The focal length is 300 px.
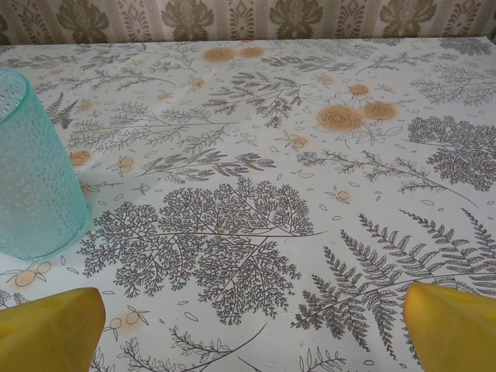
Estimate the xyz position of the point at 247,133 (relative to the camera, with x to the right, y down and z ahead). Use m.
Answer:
(-0.002, -0.046, 0.270)

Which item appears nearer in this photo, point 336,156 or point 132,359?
point 132,359

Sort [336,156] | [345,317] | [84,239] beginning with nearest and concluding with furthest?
[345,317], [84,239], [336,156]

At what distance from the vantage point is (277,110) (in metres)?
0.292

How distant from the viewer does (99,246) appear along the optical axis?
0.652ft

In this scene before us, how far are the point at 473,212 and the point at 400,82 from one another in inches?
6.67

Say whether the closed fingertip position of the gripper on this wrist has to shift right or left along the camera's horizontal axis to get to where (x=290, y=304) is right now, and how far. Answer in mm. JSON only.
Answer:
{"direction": "right", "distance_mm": 21}

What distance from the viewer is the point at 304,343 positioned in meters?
0.157

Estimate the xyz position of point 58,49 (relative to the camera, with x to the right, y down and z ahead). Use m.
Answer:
(-0.253, -0.181, 0.397)

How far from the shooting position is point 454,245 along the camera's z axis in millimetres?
191

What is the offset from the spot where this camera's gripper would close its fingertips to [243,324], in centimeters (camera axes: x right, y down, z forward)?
(-0.5, 4.0, 7.1)

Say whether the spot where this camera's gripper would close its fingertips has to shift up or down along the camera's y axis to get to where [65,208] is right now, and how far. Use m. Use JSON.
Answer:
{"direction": "up", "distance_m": 0.022}

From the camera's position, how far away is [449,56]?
353 millimetres

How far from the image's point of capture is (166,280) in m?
0.182

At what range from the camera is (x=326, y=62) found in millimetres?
350

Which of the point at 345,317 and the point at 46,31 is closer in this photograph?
the point at 345,317

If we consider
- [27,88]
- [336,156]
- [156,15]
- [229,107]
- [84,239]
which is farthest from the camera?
[156,15]

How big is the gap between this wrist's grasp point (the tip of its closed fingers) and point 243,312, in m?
0.083

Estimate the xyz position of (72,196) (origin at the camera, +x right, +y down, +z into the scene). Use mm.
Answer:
(-108, 6, 183)

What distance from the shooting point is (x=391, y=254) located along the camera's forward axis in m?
0.189

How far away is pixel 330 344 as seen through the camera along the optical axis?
0.156 meters

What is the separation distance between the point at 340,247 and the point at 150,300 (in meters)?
0.120

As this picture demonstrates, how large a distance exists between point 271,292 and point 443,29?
1.378 feet

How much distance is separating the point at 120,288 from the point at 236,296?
70mm

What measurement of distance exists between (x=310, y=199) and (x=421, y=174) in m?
0.093

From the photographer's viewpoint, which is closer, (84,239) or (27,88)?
(27,88)

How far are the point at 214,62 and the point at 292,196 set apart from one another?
218 mm
